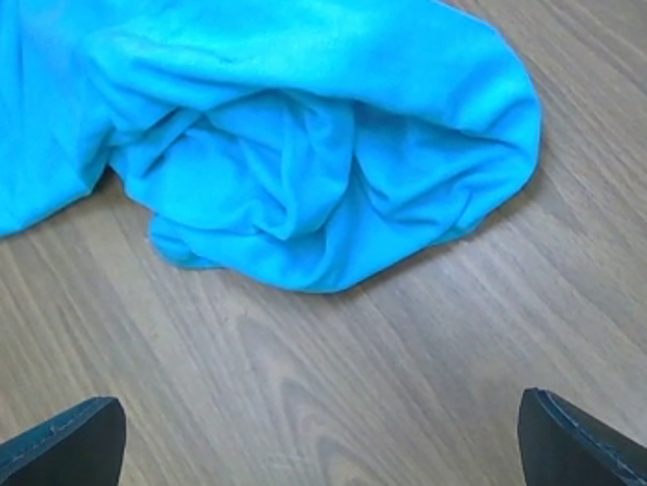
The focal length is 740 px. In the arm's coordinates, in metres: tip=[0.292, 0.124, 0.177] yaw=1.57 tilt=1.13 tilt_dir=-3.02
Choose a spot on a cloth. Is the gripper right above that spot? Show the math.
Cloth: pixel (199, 32)
Going straight down, the gripper lands at: (433, 454)
Error right in the image: about -0.069 m
Error up in the image: about 0.151 m
Image right, in the arm's axes = (cos(yaw), sin(yaw)) = (cos(1.57), sin(1.57)) = (0.001, 1.000)
Image up, in the arm's axes = (-sin(yaw), cos(yaw)) = (-1.000, 0.001)
Move = error right * image right + error up * image up = -0.069 * (0.001, 1.000) + 0.151 * (-1.000, 0.001) = (-0.151, -0.069) m
New position = tip + move = (0.292, 0.124) + (-0.151, -0.069) = (0.141, 0.055) m
Length of the move = sqrt((-0.151)^2 + (-0.069)^2) = 0.166 m
Lined up (within 0.02 m)? 0.166 >= 0.02, so no
